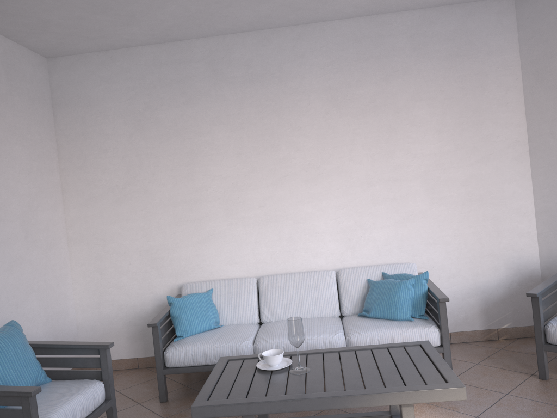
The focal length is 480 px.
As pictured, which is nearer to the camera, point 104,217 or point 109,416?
point 109,416

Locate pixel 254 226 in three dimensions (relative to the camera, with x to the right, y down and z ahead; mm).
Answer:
(-215, 152, 4293)

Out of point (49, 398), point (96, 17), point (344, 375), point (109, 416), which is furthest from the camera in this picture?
point (96, 17)

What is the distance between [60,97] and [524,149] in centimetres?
412

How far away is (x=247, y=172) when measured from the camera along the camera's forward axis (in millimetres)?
4288

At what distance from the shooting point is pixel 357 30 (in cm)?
418

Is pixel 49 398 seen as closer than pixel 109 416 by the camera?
Yes

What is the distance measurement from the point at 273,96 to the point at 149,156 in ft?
4.04

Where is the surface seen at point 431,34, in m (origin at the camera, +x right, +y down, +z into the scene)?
(1.31, -1.50, 4.14)

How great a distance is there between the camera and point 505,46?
161 inches

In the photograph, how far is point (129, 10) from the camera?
3561 millimetres

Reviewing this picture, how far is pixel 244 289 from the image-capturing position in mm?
4082

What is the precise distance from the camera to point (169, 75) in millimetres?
4316

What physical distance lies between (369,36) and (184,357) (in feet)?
10.0

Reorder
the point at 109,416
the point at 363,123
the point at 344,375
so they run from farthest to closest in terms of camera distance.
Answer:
the point at 363,123 → the point at 109,416 → the point at 344,375

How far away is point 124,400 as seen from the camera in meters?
3.68

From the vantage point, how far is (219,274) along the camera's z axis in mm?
4327

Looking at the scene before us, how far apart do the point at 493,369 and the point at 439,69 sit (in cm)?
245

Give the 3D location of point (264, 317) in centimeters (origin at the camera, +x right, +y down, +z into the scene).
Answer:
(-11, 89, 400)

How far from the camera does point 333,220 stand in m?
4.24

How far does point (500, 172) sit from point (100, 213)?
355 cm

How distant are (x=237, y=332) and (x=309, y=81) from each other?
2.21m

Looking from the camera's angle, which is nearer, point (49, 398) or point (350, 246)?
point (49, 398)
